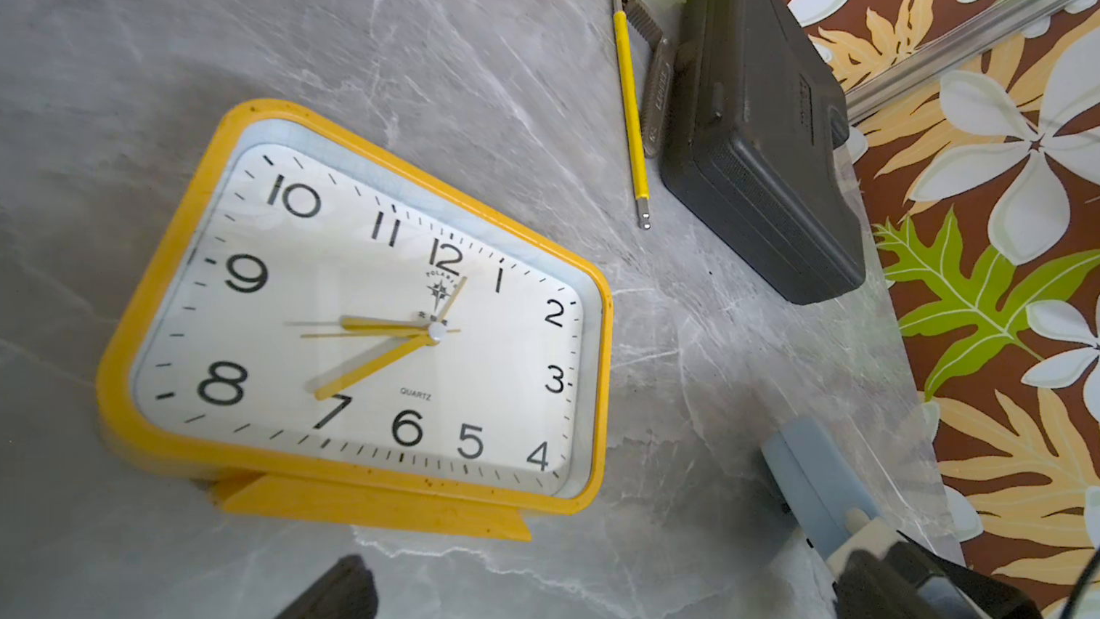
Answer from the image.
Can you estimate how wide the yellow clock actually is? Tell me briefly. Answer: About 14.5 cm, judging by the image.
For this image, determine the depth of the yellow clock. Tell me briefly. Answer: 15.0 cm, roughly.
